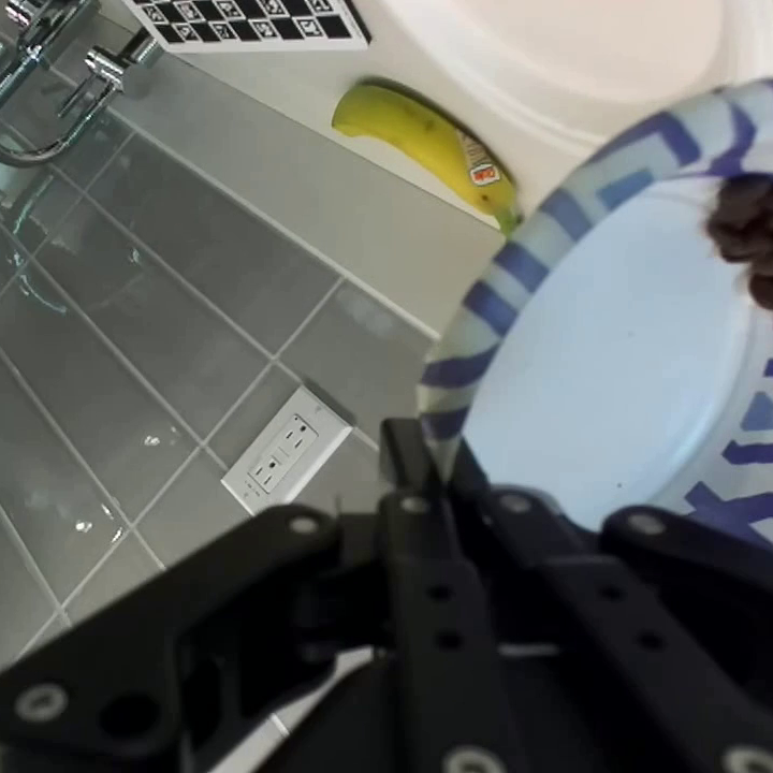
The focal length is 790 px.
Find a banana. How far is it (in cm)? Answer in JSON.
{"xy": [379, 114], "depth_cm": 56.3}
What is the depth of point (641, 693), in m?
0.08
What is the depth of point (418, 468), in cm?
14.2
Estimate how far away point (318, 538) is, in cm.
11.5
